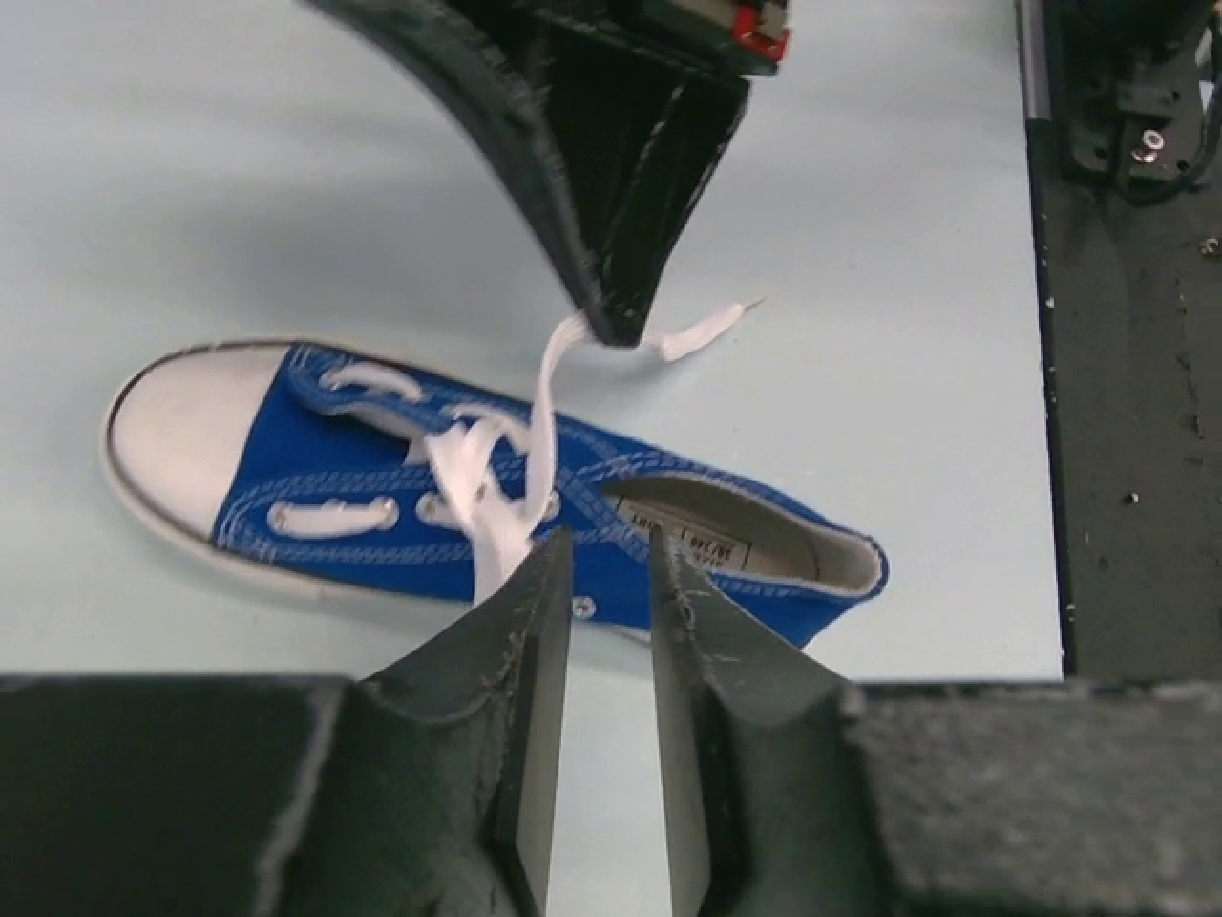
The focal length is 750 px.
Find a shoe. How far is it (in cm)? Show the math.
Location: (316, 467)
Endpoints: (109, 412), (787, 497)
Size in pixels = √((787 − 109)² + (497 − 412)²) = 683 px
Actual size ≈ 21.9 cm
Depth = focal length × actual size / size in pixels = 750 × 21.9 / 683 = 24.0 cm
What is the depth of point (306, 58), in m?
0.329
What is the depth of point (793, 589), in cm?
21.1
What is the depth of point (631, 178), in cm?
19.4
